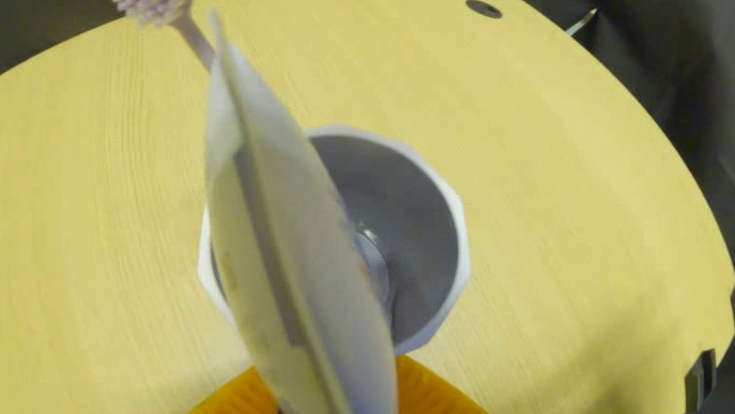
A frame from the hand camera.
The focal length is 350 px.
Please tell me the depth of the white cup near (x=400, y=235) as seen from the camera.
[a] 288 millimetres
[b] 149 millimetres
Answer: b
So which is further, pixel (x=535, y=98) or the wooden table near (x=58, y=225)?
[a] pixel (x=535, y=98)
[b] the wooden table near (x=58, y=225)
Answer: a
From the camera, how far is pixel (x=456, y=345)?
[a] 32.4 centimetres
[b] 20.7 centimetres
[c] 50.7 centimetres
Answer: b
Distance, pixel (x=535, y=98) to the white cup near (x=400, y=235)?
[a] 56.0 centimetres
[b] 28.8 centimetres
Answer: b
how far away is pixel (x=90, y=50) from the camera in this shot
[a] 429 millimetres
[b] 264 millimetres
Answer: b
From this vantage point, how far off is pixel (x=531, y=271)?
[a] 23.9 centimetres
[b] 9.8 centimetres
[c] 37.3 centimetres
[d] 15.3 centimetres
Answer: a
